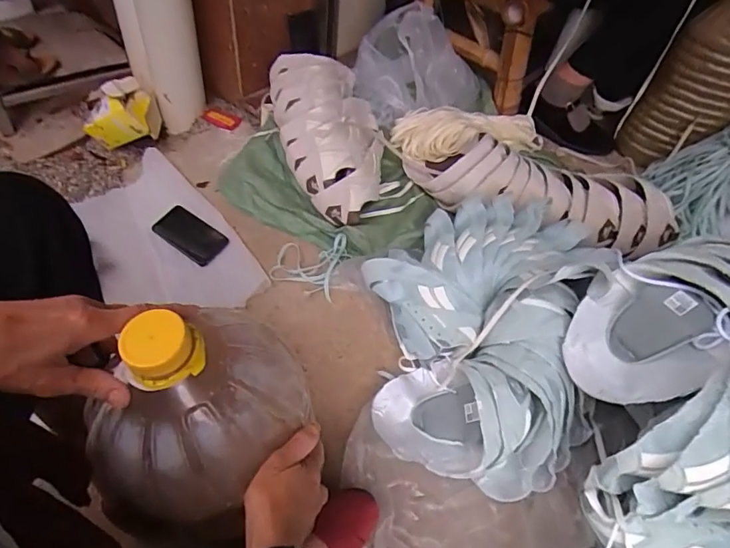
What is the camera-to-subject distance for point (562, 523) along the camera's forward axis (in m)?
0.641

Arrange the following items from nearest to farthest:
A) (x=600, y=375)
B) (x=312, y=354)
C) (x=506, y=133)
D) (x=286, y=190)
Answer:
(x=600, y=375), (x=312, y=354), (x=286, y=190), (x=506, y=133)

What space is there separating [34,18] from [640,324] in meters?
1.508

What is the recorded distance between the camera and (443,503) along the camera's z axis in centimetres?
65.6

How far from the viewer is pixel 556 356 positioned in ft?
2.067

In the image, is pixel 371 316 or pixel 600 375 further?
pixel 371 316

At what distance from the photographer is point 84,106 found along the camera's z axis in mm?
1085

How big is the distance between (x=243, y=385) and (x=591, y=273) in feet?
1.593

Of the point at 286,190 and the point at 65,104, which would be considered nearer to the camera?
the point at 286,190

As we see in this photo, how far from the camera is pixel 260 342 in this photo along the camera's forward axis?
444 millimetres

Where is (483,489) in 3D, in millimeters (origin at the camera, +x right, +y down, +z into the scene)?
(162, 293, 654)

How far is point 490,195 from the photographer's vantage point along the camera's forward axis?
799 millimetres

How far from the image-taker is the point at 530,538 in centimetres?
63.5

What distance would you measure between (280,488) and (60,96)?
1097 millimetres

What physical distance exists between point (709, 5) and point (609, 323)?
687 millimetres

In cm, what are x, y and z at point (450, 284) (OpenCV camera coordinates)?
(12.3, 1.6, 69.0)

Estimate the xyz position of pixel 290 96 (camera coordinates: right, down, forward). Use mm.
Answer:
(-144, -342, 926)

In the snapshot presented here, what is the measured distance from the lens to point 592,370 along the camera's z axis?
59.8cm

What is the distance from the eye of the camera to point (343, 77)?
98.5 centimetres

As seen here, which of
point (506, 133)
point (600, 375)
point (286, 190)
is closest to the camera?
point (600, 375)

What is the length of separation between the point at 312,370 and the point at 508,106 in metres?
0.716

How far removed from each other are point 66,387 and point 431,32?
0.937m

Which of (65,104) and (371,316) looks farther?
(65,104)
